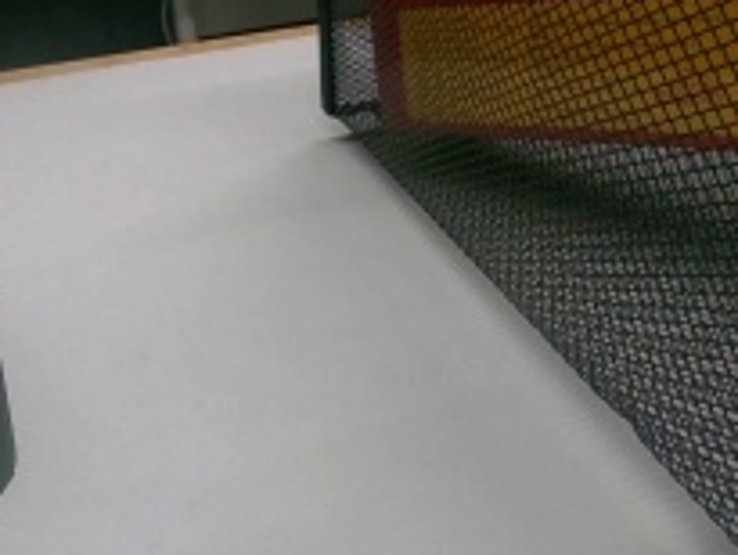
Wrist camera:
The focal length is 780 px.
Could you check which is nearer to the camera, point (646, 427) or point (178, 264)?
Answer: point (646, 427)
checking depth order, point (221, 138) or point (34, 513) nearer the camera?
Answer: point (34, 513)
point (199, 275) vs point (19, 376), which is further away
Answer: point (199, 275)
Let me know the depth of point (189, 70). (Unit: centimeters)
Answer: 44.5 centimetres
